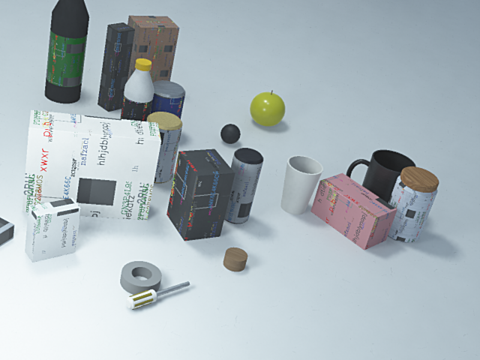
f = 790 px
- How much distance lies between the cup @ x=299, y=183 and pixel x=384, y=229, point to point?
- Estimated: 0.18 meters.
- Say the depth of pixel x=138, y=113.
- Roughly 1.53 meters.
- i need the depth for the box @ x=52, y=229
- That's 1.21 meters.
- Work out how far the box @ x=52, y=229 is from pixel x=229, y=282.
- Straight line: 0.29 meters.
